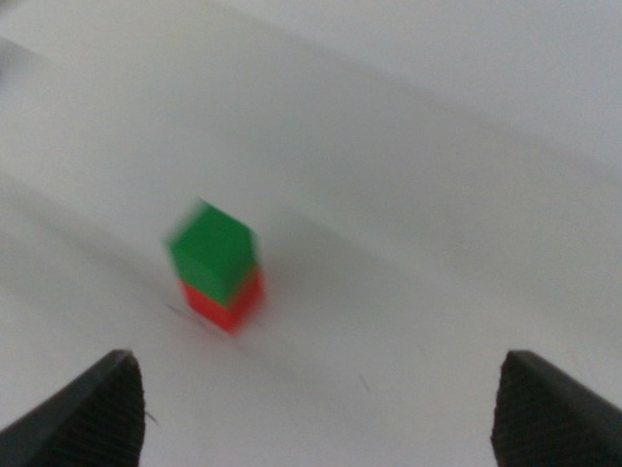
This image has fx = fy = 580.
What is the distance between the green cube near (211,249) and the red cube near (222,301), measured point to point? I get 50 millimetres.
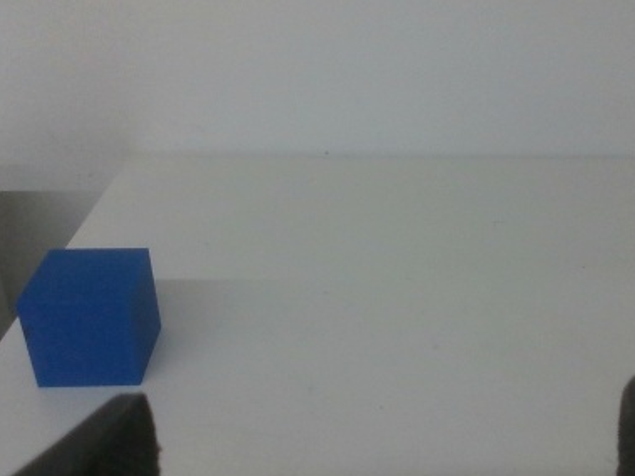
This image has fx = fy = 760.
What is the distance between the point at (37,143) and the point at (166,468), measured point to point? I get 411 millimetres.
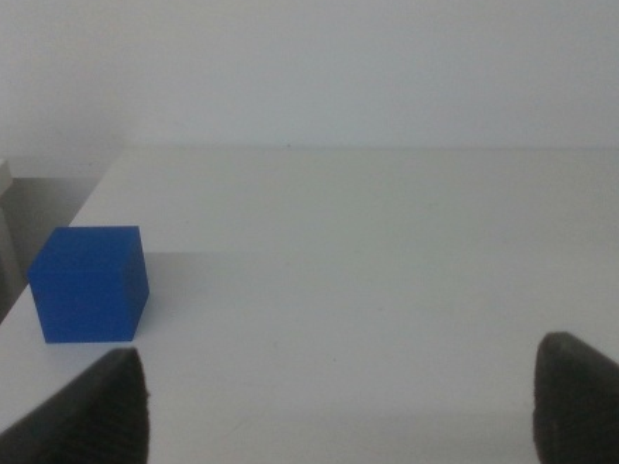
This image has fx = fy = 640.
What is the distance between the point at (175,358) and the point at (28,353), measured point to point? I get 89 millimetres.
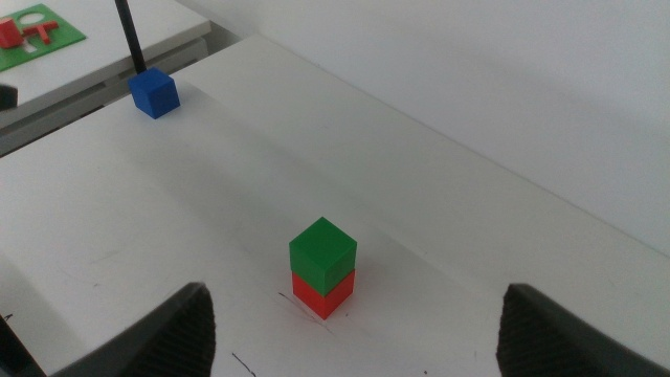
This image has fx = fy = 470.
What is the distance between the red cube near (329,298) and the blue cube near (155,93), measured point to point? I get 434 millimetres.
